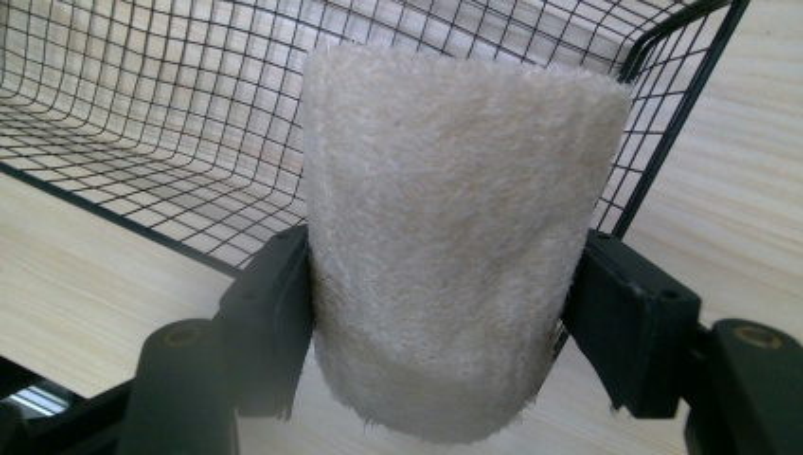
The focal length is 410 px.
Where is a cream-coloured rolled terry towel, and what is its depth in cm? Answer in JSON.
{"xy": [446, 247], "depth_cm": 6.0}
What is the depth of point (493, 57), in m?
0.20
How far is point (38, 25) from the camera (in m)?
0.25
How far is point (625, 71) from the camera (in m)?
0.19
